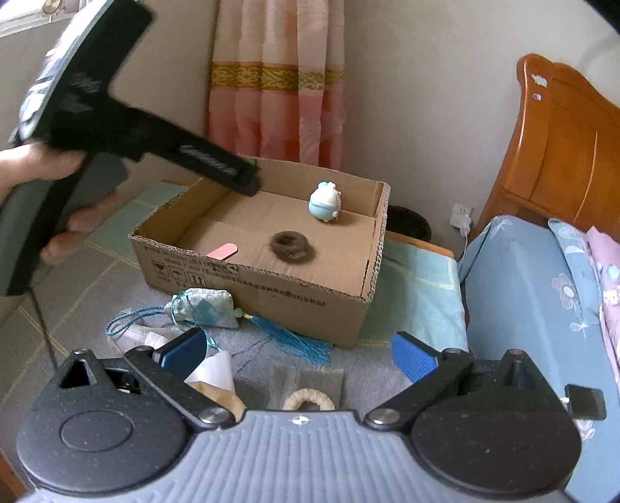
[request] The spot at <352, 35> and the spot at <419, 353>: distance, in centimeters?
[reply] 105.5 centimeters
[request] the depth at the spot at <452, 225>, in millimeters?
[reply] 1075 millimeters
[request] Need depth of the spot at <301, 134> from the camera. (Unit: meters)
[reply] 0.664 meters
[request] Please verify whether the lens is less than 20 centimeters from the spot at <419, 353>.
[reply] yes
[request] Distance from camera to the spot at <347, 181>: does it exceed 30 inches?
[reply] no
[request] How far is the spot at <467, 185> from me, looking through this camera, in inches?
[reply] 38.1 inches
